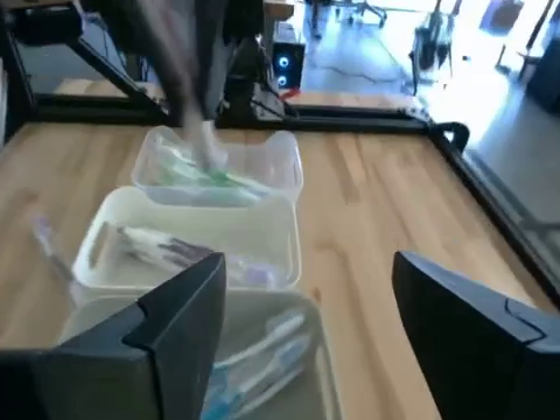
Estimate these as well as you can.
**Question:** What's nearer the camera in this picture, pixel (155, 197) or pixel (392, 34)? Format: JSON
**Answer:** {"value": "pixel (155, 197)"}

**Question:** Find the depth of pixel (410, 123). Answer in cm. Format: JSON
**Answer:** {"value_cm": 72.5}

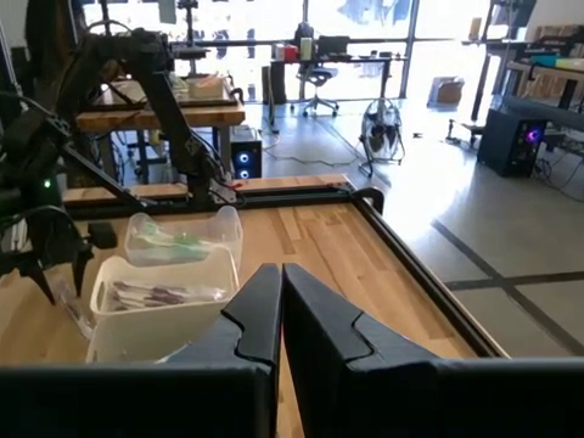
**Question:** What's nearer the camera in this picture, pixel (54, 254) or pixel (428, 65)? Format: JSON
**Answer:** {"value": "pixel (54, 254)"}

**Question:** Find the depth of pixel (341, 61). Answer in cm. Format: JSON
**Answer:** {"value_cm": 428.6}

